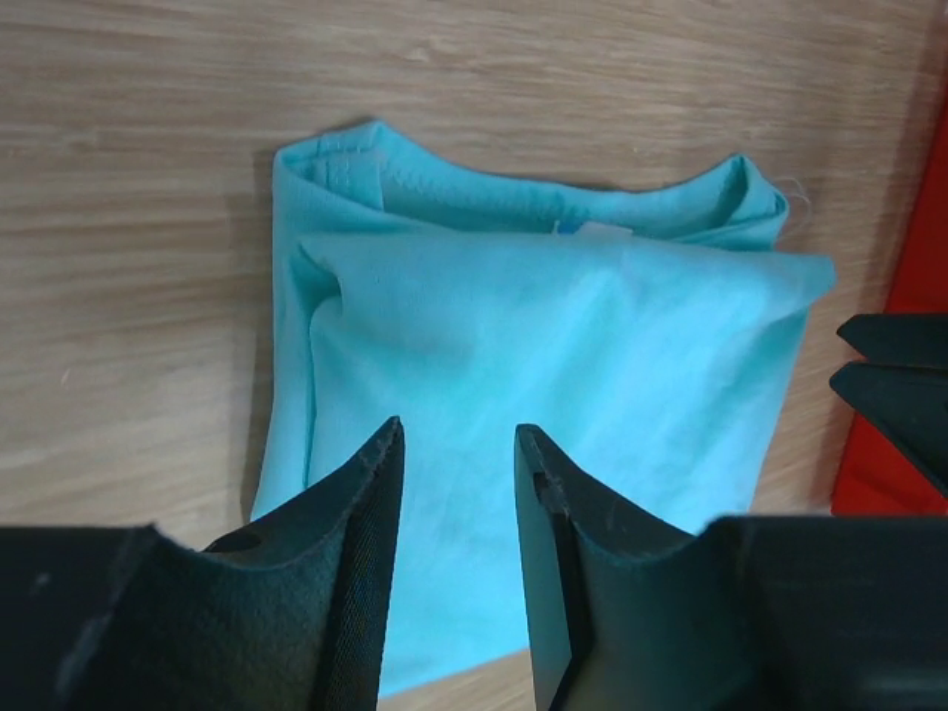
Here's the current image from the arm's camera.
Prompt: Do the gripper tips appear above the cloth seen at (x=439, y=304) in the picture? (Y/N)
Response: N

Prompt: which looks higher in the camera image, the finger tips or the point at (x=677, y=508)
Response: the finger tips

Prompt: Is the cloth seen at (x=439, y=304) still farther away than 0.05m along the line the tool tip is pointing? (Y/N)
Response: N

